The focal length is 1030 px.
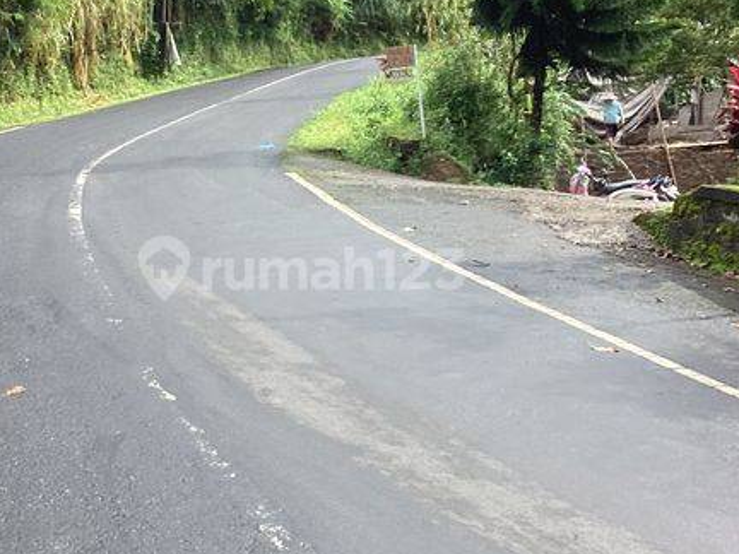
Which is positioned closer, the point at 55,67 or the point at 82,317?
the point at 82,317

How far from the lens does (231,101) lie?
90.5 feet

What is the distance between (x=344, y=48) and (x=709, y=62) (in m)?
36.0

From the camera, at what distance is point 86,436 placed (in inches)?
205

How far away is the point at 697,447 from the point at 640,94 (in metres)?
24.3

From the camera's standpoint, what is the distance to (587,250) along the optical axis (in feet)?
34.3

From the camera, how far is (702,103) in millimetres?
27824

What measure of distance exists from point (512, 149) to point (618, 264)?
8.51m

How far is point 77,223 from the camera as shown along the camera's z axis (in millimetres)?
10867

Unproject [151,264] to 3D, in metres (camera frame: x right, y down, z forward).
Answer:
(-1.94, -0.11, 9.08)

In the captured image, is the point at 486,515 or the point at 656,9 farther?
the point at 656,9

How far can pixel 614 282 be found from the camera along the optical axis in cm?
904

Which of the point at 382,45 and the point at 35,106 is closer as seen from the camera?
the point at 35,106

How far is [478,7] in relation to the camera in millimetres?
16821

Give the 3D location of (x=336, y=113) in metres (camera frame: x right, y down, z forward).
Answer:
(-0.76, -3.71, 23.44)

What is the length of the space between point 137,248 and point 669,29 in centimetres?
1076

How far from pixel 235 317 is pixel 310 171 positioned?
26.5ft

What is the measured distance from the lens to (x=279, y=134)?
20357 millimetres

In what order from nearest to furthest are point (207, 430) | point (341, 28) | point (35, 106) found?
point (207, 430), point (35, 106), point (341, 28)

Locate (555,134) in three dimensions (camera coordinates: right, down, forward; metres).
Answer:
(3.27, -2.53, 18.54)

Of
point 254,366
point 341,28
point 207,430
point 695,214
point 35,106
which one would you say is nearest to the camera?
point 207,430

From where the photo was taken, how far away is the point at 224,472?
485 centimetres

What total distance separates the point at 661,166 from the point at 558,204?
11176 mm
